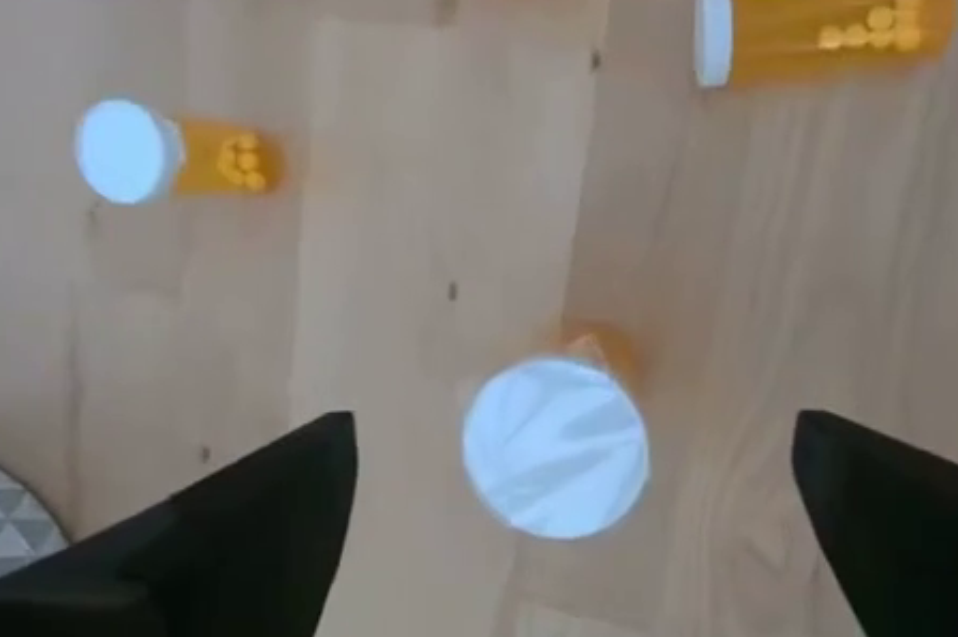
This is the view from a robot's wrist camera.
[request] The bottle @ (790, 30) gets reached by a sideways scan starting at the image centre if the scan goes which way, left or right?
A: left B: right
[reply] B
[request] From the camera's view, is it false that the bottle @ (790, 30) is to the left of the gripper?
A: no B: yes
[reply] B
[request] If one sentence says the wide white round cap @ (713, 30) is not left of centre and another says the wide white round cap @ (713, 30) is not right of centre, which sentence is wrong, the first or the second?
A: the second B: the first
[reply] A
[request] Should someone who says the wide white round cap @ (713, 30) appears right of the gripper in the wrist camera view be corrected?
A: yes B: no
[reply] B
